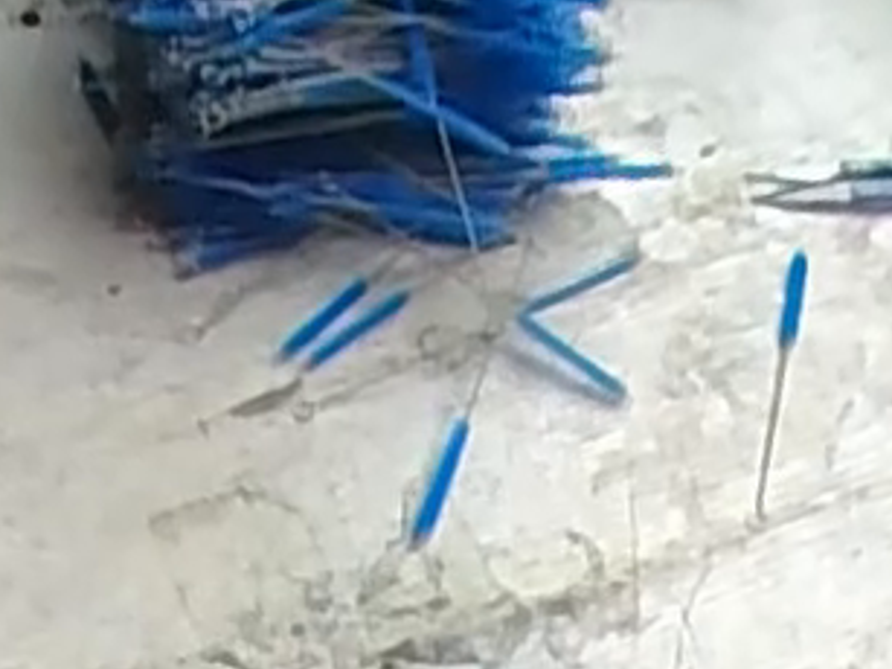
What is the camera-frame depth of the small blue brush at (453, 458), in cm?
55.2
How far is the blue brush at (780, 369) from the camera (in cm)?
58.4
